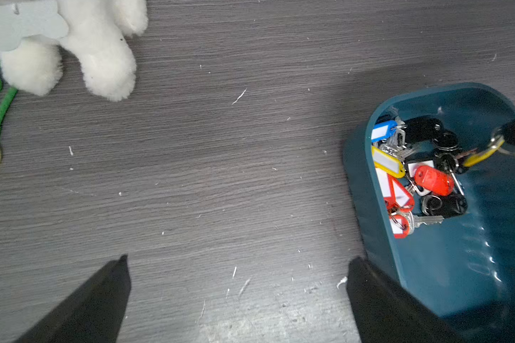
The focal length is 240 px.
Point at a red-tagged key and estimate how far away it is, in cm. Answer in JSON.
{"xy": [431, 177], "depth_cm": 25.7}
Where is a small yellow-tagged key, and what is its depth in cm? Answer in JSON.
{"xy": [386, 161], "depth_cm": 25.7}
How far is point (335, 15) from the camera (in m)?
0.308
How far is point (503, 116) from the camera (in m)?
0.227
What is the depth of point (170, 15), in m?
0.290
